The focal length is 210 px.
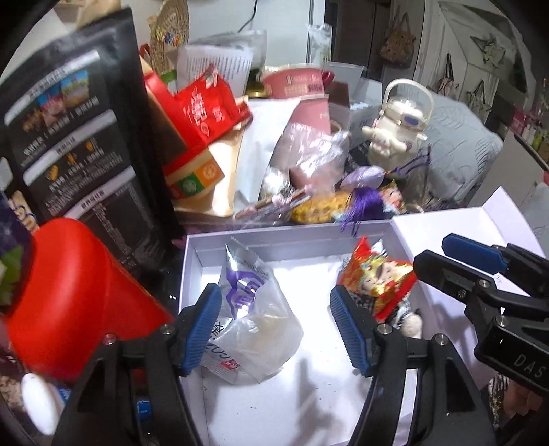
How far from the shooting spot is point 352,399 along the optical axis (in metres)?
0.142

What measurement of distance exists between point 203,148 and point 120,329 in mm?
149

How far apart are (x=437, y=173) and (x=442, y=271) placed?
0.227 meters

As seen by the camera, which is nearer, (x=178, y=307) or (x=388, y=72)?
(x=178, y=307)

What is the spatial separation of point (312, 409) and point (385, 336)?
0.456ft

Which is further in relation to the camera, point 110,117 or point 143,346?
point 110,117

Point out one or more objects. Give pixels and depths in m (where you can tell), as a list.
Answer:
- red canister (68, 292)
- white box (288, 240): 0.210 m
- clear plastic pouch (254, 315)
- black bag (75, 144)

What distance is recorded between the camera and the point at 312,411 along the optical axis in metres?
0.138

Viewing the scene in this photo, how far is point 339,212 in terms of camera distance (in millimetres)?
214

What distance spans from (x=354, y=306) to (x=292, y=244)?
12.6 centimetres

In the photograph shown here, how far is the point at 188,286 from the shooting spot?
0.170m

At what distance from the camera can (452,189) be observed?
21.4 centimetres

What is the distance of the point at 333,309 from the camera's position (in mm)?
111

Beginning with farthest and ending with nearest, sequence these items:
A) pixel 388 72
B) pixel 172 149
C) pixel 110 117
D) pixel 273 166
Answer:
pixel 388 72 > pixel 273 166 > pixel 172 149 > pixel 110 117

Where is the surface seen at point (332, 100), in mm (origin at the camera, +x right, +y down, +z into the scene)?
(112, -247, 330)

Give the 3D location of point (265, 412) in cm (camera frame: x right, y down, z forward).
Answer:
(-0.7, 16.2, 13.7)

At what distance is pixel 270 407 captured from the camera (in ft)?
0.462

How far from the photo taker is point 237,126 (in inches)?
9.32
